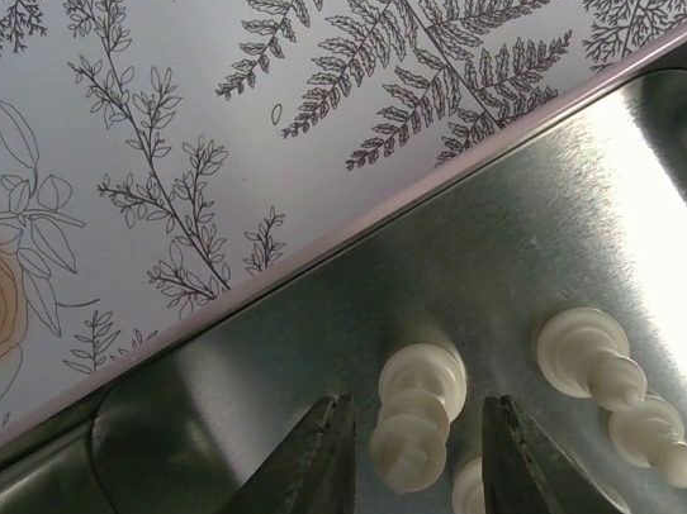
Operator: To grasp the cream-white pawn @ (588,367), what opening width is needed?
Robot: Somewhere near 1.9 cm.
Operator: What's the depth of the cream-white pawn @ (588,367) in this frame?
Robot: About 11.4 cm from the camera.
